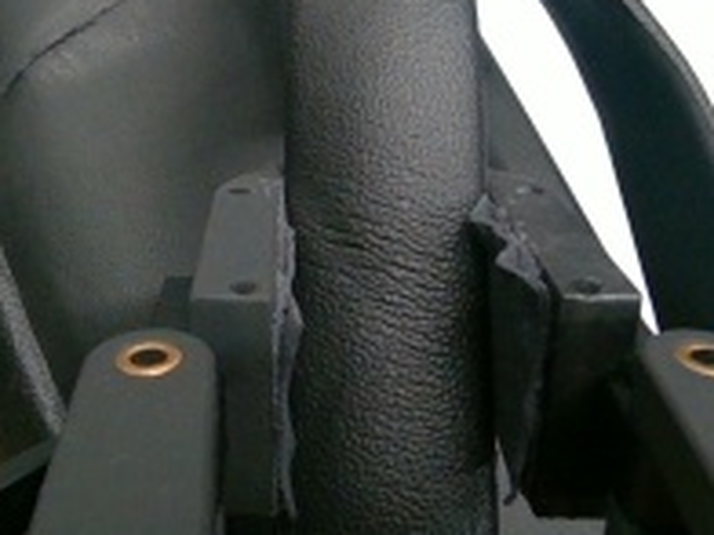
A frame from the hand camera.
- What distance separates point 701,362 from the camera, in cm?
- ~7.8 centimeters
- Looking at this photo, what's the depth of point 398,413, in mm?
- ~88 millimeters
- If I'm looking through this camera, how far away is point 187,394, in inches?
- ~2.7 inches
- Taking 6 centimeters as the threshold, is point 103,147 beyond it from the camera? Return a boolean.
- true
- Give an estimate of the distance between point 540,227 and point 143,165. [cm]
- ~6.6 centimeters
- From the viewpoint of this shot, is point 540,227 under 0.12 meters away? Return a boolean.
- true
